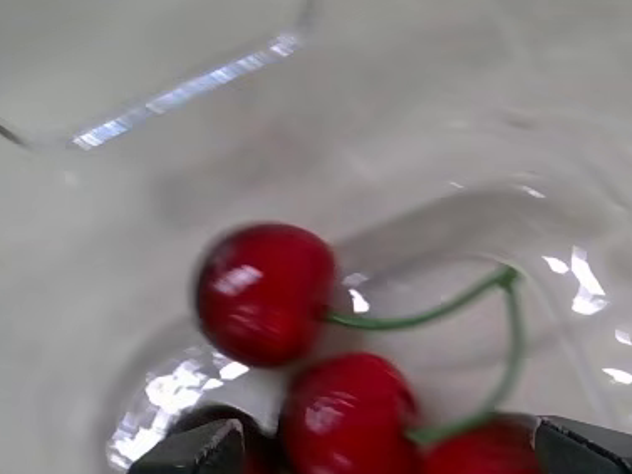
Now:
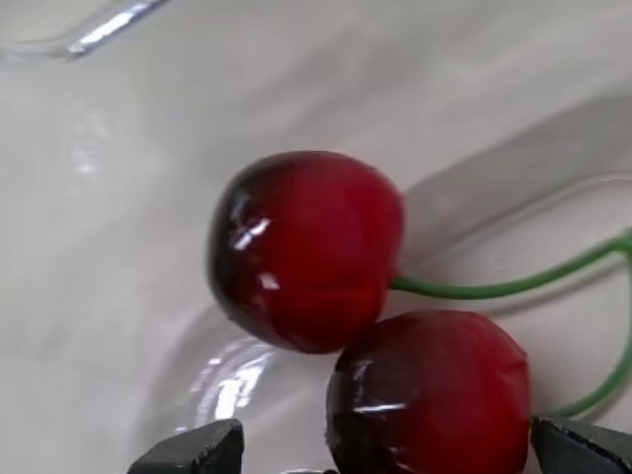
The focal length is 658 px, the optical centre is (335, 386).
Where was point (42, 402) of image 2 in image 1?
[28, 404]
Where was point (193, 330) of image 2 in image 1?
[158, 352]
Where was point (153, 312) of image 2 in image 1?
[127, 336]
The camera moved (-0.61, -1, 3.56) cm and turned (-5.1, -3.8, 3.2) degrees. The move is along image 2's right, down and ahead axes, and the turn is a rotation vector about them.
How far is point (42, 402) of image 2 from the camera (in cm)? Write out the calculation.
In image 1: (28, 404)
Lens distortion: small
Corrected for the turn = (28, 404) rotated by (5.1, 3.8, -3.2) degrees = (79, 361)
Parallax in y = 361 - 402 = -41 px
Pixels from centre = 361 - 386 = -25 px
Depth = (focal length * move down - pixels from centre * move ahead) / parallax = (658 * (-1) - (-25) * 3.56) / (-41) = (-658 - (-89)) / (-41) = -569 / (-41) = 13.9 cm
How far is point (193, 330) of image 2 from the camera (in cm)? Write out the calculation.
In image 1: (158, 352)
Lens distortion: small
Corrected for the turn = (158, 352) rotated by (5.1, 3.8, -3.2) degrees = (200, 303)
Parallax in y = 303 - 330 = -27 px
Pixels from centre = 303 - 386 = -83 px
Depth = (focal length * move down - pixels from centre * move ahead) / parallax = (658 * (-1) - (-83) * 3.56) / (-27) = (-658 - (-295.48)) / (-27) = -362.52 / (-27) = 13.4 cm
